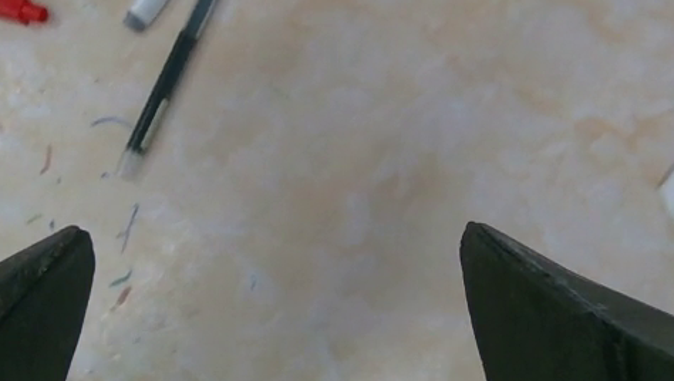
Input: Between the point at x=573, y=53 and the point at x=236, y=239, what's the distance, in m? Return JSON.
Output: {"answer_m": 0.193}
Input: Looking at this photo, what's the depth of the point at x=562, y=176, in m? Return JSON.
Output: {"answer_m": 0.309}
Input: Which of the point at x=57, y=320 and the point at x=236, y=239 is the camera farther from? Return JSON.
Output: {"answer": "point at x=236, y=239"}
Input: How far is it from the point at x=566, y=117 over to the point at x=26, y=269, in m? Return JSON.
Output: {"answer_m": 0.270}
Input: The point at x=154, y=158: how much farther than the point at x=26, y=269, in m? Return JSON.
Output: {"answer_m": 0.193}
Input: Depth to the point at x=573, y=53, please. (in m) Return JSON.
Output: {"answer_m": 0.316}
